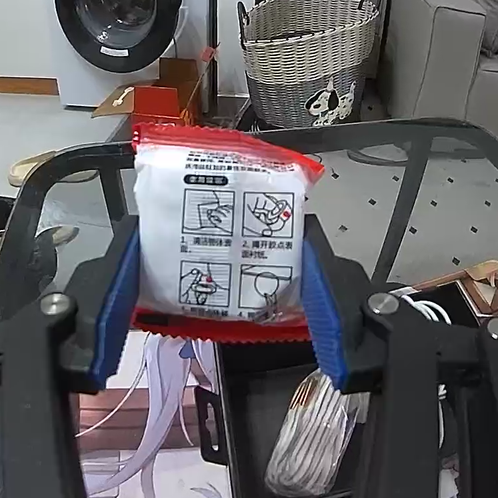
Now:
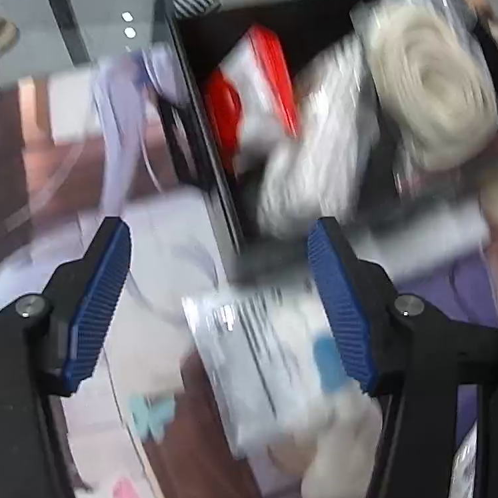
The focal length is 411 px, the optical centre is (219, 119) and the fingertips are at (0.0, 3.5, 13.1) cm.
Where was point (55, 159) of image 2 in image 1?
[106, 404]
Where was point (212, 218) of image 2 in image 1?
[227, 472]
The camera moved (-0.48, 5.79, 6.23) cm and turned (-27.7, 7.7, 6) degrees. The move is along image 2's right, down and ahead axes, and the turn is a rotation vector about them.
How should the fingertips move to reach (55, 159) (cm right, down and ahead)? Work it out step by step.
Same point in image 1: (106, 404)
Lens distortion: too large to triangulate
Estimated depth ~ 23.0 cm
Right of the camera ~ -9.8 cm
Down from the camera ~ 2.4 cm
From the fingertips = (right, down, depth) - fingertips = (-9.8, 2.4, 23.0) - (0.0, 3.5, 13.1) = (-9.8, -1.1, 9.9) cm
Between the fingers? no
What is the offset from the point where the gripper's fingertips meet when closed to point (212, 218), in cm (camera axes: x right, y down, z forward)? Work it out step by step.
Same point in image 1: (227, 472)
Lens distortion: too large to triangulate
Estimated depth ~ 19.6 cm
Right of the camera = (x - centre x) * depth / focal length = (212 - 219) * 19.6 / 411 = -0.3 cm
Down from the camera = (y - centre y) * depth / focal length = (218 - 119) * 19.6 / 411 = 4.7 cm
From the fingertips = (right, down, depth) - fingertips = (-0.3, 4.7, 19.6) - (0.0, 3.5, 13.1) = (-0.3, 1.2, 6.5) cm
Between the fingers? no
